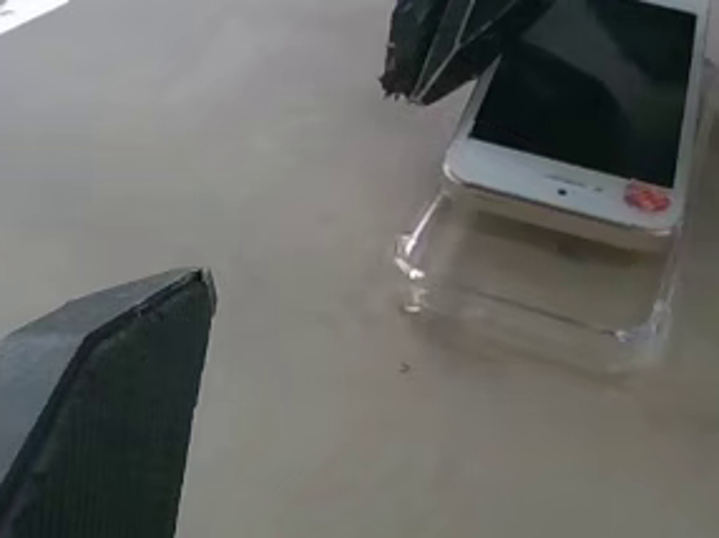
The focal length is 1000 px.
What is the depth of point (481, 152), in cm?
22.7
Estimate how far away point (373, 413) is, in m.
0.19
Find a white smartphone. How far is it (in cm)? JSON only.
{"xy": [574, 142], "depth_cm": 23.3}
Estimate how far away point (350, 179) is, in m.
0.24
